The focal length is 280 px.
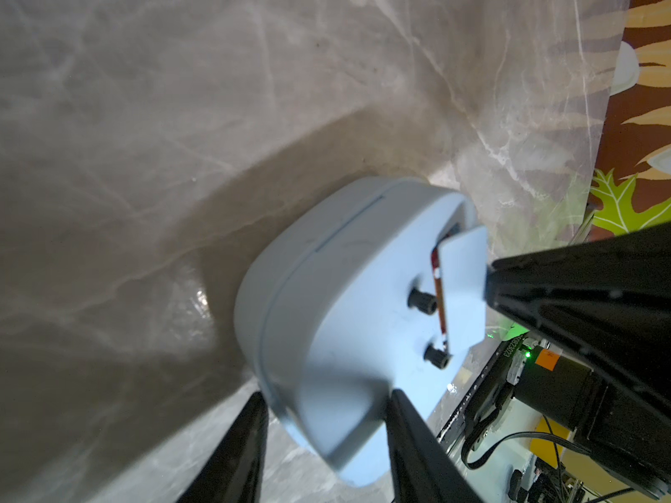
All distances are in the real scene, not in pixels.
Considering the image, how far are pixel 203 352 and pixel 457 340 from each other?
94 millimetres

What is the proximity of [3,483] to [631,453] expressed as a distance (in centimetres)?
38.4

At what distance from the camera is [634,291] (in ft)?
0.253

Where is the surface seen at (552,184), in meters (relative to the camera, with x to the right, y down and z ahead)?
(0.218, -0.064, 0.292)

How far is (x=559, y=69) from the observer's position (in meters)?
0.228

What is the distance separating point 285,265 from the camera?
82 mm

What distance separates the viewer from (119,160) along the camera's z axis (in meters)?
0.064

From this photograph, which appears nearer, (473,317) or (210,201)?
(210,201)

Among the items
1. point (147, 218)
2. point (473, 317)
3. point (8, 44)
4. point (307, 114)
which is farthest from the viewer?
point (473, 317)

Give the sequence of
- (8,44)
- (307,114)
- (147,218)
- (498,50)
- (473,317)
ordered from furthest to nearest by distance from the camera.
1. (498,50)
2. (473,317)
3. (307,114)
4. (147,218)
5. (8,44)

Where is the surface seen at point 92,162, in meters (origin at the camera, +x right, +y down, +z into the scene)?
(-0.055, -0.019, 0.061)

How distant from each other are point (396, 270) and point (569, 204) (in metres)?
0.393

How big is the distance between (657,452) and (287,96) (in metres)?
0.362

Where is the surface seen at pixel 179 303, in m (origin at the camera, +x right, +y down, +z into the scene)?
(-0.046, 0.014, 0.081)

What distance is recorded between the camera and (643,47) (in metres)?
0.356

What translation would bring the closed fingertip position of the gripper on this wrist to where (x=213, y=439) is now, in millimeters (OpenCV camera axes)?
(-41, 14, 5)

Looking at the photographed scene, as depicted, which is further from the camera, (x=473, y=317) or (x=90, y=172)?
(x=473, y=317)

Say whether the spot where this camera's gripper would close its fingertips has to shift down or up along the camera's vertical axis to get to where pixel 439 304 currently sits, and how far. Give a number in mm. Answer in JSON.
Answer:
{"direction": "up", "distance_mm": 32}

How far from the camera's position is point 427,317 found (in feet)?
0.321

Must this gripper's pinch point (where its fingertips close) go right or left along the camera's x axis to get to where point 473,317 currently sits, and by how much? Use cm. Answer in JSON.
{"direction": "right", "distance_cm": 5.8}

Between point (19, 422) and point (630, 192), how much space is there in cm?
63.1

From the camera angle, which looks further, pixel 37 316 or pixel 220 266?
pixel 220 266

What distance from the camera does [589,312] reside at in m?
0.097

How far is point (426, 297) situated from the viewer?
0.088m

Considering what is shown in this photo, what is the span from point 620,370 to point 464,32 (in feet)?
0.472

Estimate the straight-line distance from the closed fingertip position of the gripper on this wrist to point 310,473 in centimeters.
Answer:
7.6

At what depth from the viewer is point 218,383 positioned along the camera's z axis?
96 mm
